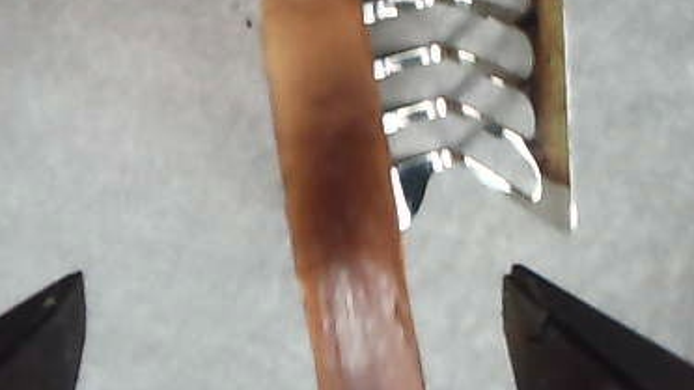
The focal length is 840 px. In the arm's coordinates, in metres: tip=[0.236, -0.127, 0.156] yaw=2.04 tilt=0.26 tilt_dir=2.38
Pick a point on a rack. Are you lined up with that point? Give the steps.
Rack: at (549, 73)
Going straight down, the gripper lands at: (181, 97)
Offset right in the picture ≈ 0.098 m
Offset up in the picture ≈ 0.011 m
Picture right, in the arm's axes = (cos(yaw), sin(yaw)) = (cos(2.04), sin(2.04)) = (-0.452, 0.892)
Picture up, in the arm's axes = (-sin(yaw), cos(yaw)) = (-0.892, -0.452)
Move = offset right × picture right + offset up × picture up = 0.098 × (-0.452, 0.892) + 0.011 × (-0.892, -0.452) = (-0.054, 0.082) m
Target = tip + move = (0.236, -0.127) + (-0.054, 0.082) = (0.182, -0.045) m
Distance to move = √((-0.054)² + 0.082²) = 0.098 m
Lined up (within 0.02 m)? 0.098 ≥ 0.02, so no
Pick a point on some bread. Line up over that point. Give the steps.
Bread: at (338, 180)
Going straight down, the gripper lands at: (181, 97)
Offset right in the picture ≈ 0.010 m
Offset up in the picture ≈ 0.017 m (as if seen from straight overhead; perspective puts the point's pixel below the landing spot)
Picture right, in the arm's axes = (cos(yaw), sin(yaw)) = (cos(2.04), sin(2.04)) = (-0.452, 0.892)
Picture up, in the arm's axes = (-sin(yaw), cos(yaw)) = (-0.892, -0.452)
Move = offset right × picture right + offset up × picture up = 0.010 × (-0.452, 0.892) + 0.017 × (-0.892, -0.452) = (-0.020, 0.001) m
Target = tip + move = (0.236, -0.127) + (-0.020, 0.001) = (0.216, -0.126) m
Distance to move = √((-0.020)² + 0.001²) = 0.02002 m
Lined up before the move (within 0.02 m)? 0.02002 ≥ 0.02, so no
